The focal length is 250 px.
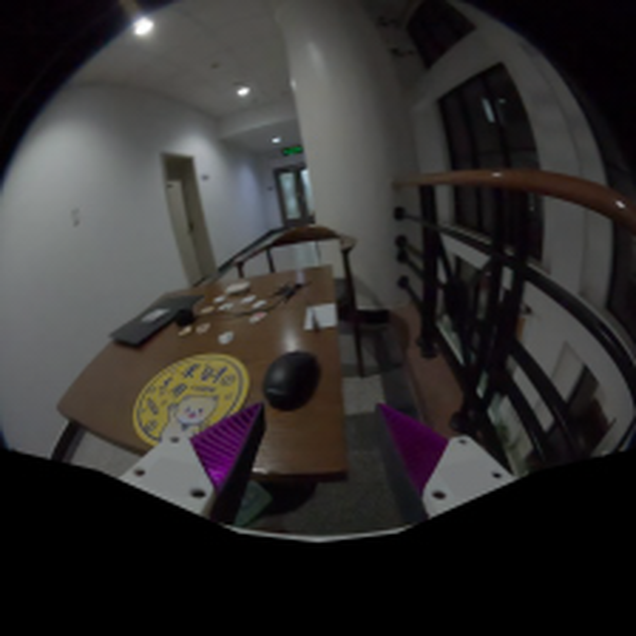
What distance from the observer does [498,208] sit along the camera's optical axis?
1.554ft

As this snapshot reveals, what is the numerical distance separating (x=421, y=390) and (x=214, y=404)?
103.9cm

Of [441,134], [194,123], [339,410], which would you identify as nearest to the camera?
[339,410]

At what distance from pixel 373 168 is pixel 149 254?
2.383 metres

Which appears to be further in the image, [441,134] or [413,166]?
[441,134]

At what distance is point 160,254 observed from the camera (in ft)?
7.915

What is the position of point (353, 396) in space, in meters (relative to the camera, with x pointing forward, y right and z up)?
(1.258, 0.185, -0.415)

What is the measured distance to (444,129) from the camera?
12.613ft

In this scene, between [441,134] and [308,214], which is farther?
[308,214]

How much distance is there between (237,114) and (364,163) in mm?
3810

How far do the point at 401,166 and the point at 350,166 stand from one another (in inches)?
13.75

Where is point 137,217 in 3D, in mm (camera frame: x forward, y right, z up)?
(1938, -1919, 1062)

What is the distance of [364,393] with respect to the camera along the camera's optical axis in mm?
1267

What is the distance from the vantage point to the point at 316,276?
782 mm

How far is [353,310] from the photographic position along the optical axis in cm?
132.0

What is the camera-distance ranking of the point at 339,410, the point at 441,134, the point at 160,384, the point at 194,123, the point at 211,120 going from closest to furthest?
the point at 339,410 < the point at 160,384 < the point at 194,123 < the point at 211,120 < the point at 441,134

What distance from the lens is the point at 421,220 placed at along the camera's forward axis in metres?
1.048

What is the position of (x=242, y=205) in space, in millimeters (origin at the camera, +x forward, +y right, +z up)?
(5041, -1709, 2515)

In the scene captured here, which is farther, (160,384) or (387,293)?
(387,293)

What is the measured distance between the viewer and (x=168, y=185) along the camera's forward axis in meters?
2.717

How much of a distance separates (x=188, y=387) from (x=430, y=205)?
3.625ft

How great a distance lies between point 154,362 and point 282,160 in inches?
281.30

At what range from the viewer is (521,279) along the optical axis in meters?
0.439
